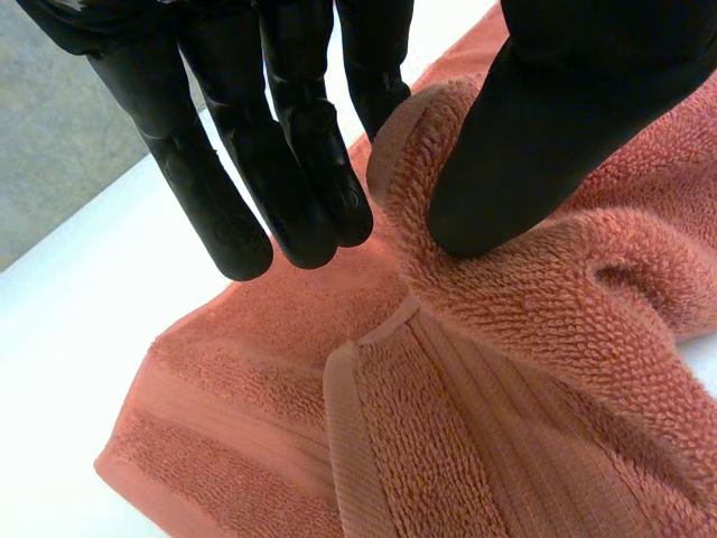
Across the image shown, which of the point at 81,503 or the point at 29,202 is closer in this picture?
the point at 81,503

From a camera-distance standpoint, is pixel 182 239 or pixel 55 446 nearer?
pixel 55 446

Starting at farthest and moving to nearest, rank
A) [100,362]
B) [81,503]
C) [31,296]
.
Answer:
[31,296], [100,362], [81,503]

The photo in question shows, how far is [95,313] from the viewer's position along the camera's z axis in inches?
16.16

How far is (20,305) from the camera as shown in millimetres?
506

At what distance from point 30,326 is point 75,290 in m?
0.06

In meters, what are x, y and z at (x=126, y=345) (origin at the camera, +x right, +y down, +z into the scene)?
(-0.187, 0.059, 0.350)

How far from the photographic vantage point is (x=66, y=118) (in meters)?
0.58

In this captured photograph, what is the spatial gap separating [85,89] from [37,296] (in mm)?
286

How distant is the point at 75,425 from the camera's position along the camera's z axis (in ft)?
1.01

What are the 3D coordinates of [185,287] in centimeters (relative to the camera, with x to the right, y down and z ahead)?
(-14.6, 1.2, 36.9)

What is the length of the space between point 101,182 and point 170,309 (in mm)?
393

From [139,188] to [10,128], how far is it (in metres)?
0.17

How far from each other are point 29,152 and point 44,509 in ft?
1.64

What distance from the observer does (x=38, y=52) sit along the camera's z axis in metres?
0.55

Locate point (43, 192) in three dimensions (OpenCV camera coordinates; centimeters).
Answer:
(-43.8, -11.2, 60.3)

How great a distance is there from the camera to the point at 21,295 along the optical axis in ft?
1.72

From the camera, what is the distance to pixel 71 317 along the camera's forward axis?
1.397 ft

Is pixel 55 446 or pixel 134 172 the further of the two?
pixel 134 172

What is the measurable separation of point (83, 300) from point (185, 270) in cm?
13.9

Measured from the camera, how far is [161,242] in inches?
17.55

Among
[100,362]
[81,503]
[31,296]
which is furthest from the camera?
[31,296]

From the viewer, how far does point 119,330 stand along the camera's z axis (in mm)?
371
